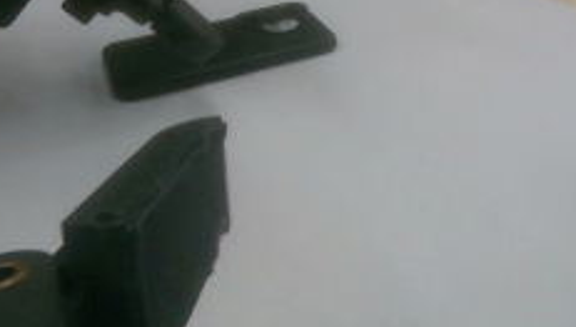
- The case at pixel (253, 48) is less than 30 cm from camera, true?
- No.
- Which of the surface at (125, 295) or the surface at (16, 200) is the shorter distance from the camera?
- The surface at (125, 295).
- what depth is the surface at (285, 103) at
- Around 35.9 cm.
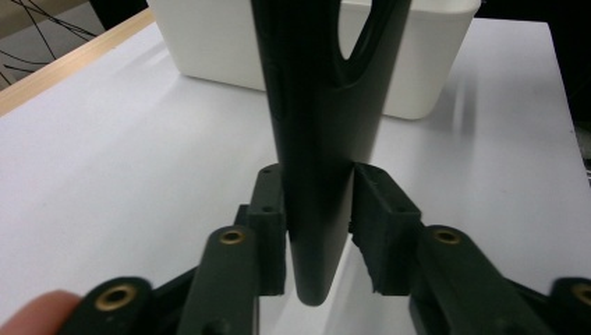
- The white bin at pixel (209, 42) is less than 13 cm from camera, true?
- No.
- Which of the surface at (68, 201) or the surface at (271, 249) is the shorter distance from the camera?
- The surface at (271, 249).
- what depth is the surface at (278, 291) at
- Around 7.9 cm.
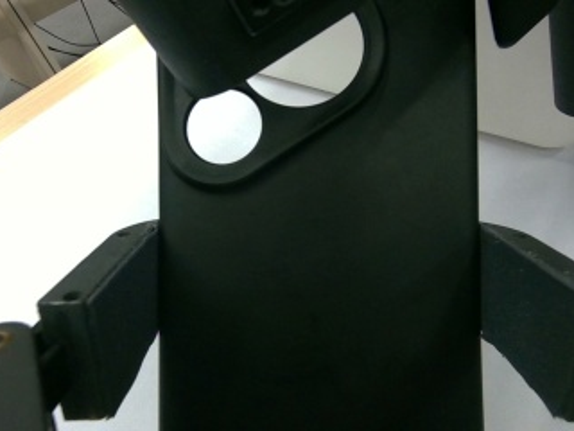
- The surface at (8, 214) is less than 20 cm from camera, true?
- No.
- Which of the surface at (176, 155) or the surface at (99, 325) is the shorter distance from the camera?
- The surface at (99, 325).
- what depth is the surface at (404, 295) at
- Around 8.7 cm.
